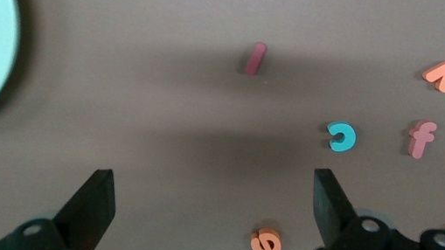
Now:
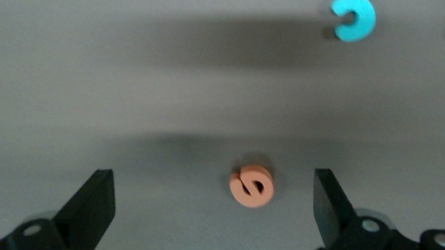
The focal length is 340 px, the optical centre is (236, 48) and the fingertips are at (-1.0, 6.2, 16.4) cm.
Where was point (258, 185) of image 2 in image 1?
[271, 243]
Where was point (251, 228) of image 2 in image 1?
out of view
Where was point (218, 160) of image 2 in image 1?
[243, 223]
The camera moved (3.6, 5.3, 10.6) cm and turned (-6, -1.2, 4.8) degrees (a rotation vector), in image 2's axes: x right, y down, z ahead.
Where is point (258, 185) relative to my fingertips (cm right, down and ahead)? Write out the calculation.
Match in image 1: (271, 243)
Lens distortion: small
Corrected for the turn = (271, 243) rotated by (6, 1.2, -4.8) degrees = (290, 195)
Parallax in x = 290 - 258 = 32 px
Pixels from centre = 290 - 236 = 54 px
Depth = (focal length * move right - pixels from centre * move ahead) / parallax = (340 * 3.6 - 54 * 10.6) / 32 = (1224 - 572.4) / 32 = 651.6 / 32 = 20.4 cm
Right of the camera = (x - centre x) * depth / focal length = (258 - 236) * 20.4 / 340 = 1.3 cm
Down from the camera = (y - centre y) * depth / focal length = (185 - 48) * 20.4 / 340 = 8.2 cm
Offset = (right, down, depth) - fingertips = (1.3, 8.2, 20.4) - (-1.0, 6.2, 16.4) = (2.3, 2.0, 4.0) cm
Between the fingers? no
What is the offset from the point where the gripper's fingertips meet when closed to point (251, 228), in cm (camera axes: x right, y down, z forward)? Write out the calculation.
Match in image 1: out of view, so can't triangulate
Estimated depth: about 22.0 cm
Right of the camera: about 1.0 cm
Down from the camera: about 11.8 cm
Offset = (right, down, depth) - fingertips = (1.0, 11.8, 22.0) - (-1.0, 6.2, 16.4) = (2.0, 5.6, 5.6) cm
Between the fingers? no
